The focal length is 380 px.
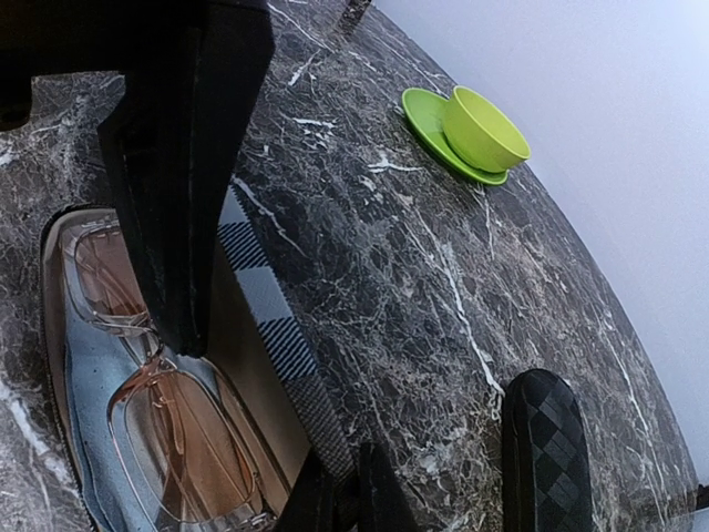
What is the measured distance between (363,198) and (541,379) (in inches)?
7.02

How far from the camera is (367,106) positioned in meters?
0.362

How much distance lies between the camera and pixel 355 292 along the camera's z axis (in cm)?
22.3

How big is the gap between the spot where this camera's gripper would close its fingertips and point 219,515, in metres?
0.058

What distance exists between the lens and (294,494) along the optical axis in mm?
68

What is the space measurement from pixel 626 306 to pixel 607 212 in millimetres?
151

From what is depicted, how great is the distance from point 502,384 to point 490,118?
0.319 meters

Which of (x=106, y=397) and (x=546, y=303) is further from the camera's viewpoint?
(x=546, y=303)

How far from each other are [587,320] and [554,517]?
0.896 feet

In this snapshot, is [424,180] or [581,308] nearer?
[424,180]

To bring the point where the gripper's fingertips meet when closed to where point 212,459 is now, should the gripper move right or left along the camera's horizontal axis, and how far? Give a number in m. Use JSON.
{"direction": "left", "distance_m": 0.047}

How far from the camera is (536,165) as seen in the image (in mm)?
541

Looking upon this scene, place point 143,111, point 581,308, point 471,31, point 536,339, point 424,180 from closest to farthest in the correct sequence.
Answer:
point 143,111 < point 536,339 < point 424,180 < point 581,308 < point 471,31

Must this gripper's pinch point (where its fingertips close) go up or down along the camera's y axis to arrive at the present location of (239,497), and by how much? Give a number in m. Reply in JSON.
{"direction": "down", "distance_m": 0.029}

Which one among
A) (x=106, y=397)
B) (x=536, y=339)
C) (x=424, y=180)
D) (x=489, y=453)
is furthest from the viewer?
(x=424, y=180)

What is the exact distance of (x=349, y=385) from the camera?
188 mm

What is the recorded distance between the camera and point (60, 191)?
15.9 cm

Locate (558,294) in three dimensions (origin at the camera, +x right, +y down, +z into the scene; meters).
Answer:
(0.228, 0.029, 0.359)

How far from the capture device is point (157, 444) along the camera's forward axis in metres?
0.114

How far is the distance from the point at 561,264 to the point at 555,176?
7.82 inches

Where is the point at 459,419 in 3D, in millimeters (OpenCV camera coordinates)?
(70, 92, 209)

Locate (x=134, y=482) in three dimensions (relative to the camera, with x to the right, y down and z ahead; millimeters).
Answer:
(-73, 75, 104)

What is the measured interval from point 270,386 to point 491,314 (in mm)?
228

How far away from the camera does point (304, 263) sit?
0.710 feet

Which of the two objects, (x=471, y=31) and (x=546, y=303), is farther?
(x=471, y=31)

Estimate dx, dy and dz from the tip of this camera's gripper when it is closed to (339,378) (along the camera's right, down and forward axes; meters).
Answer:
(-0.003, 0.005, 0.094)

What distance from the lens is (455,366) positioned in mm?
232
